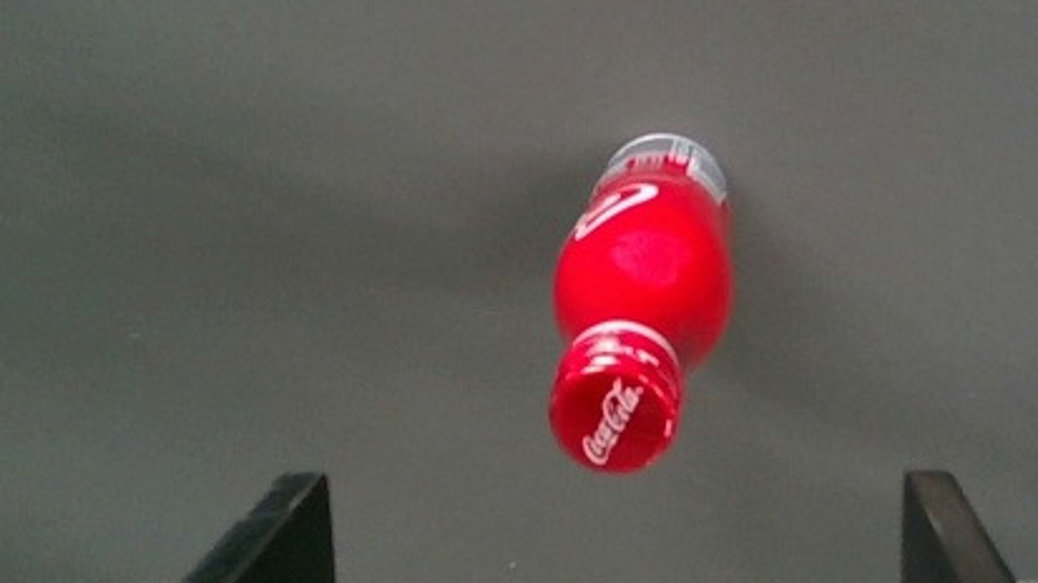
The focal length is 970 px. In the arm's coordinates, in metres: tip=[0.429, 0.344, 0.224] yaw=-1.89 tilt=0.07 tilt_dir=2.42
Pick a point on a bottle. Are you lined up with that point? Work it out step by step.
Bottle: at (642, 270)
Where the gripper would land: (645, 272)
Error right in the picture ≈ 0.000 m
Error up in the picture ≈ 0.001 m
Picture right, in the arm's axes = (cos(yaw), sin(yaw)) = (cos(-1.89), sin(-1.89)) = (-0.314, -0.949)
Picture up, in the arm's axes = (-sin(yaw), cos(yaw)) = (0.949, -0.314)
Move = error right × picture right + error up × picture up = 0.000 × (-0.314, -0.949) + 0.001 × (0.949, -0.314) = (0.001, 0.000) m
Goal = tip + move = (0.429, 0.344) + (0.001, 0.000) = (0.430, 0.344) m
Distance to move = √(0.001² + 0.000²) = 0.001 m
Lined up (within 0.02 m)? 0.001 < 0.02, so yes
